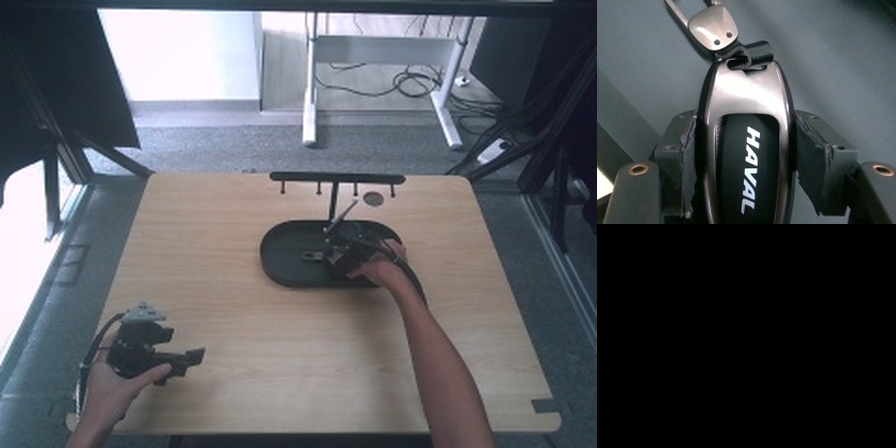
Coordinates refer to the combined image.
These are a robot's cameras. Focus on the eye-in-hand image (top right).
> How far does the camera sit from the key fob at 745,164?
approximately 86 mm
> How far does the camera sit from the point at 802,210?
approximately 117 mm
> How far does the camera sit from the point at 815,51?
approximately 125 mm
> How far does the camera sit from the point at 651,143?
approximately 109 mm
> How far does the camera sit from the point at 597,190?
approximately 103 mm
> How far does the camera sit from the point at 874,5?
approximately 132 mm
